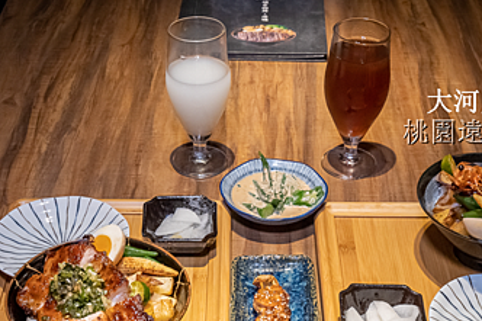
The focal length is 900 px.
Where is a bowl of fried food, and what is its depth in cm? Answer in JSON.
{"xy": [97, 302], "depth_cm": 78.9}
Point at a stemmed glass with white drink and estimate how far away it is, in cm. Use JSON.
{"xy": [199, 92], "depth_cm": 102.3}
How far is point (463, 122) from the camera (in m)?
1.203
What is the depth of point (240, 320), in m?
0.899
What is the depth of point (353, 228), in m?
1.005
